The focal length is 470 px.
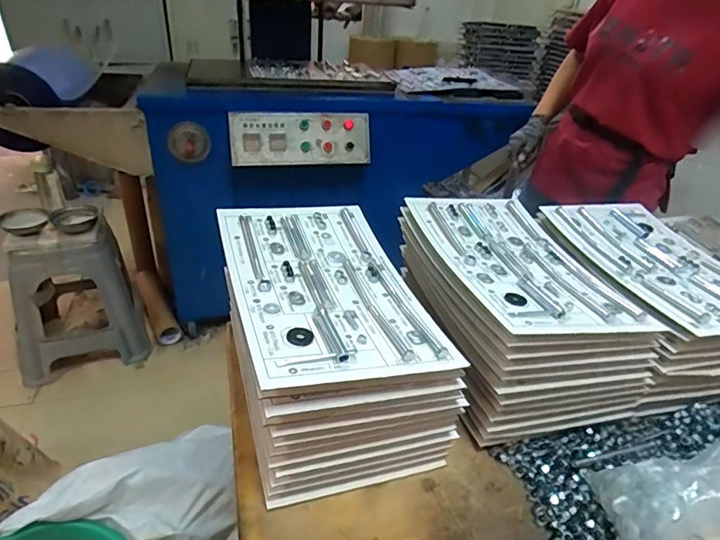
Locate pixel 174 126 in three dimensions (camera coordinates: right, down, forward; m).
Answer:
(-0.583, -0.450, 1.476)

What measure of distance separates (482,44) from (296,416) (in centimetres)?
251.2

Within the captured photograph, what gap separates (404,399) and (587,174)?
90.4 centimetres

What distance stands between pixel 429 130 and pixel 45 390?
5.291ft

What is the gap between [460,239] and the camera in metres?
0.780

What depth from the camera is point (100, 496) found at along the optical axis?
1018 mm

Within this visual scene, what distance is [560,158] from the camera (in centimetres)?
121.0

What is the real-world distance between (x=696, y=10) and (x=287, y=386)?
3.611 feet

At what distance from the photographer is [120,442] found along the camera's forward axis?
1572 mm

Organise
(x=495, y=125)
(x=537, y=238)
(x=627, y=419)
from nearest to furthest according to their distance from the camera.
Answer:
1. (x=627, y=419)
2. (x=537, y=238)
3. (x=495, y=125)

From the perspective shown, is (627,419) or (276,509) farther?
(627,419)

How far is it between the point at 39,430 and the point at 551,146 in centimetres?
179.0

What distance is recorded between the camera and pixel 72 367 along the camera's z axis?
166.7 centimetres

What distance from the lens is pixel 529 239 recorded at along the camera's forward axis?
0.818m

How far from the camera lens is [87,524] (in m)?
1.022

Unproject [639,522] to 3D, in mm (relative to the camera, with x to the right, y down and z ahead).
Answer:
(297, 269, 500)

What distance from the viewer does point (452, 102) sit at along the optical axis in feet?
5.496

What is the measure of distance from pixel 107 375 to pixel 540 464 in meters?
1.565

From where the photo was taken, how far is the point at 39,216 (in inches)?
59.85

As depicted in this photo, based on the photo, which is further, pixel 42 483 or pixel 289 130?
pixel 289 130

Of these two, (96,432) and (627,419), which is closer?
(627,419)

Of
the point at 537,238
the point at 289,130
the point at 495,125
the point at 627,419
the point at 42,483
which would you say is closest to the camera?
the point at 627,419

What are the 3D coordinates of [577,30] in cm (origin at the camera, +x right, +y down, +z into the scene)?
(56.7, -62.4, 122.4)
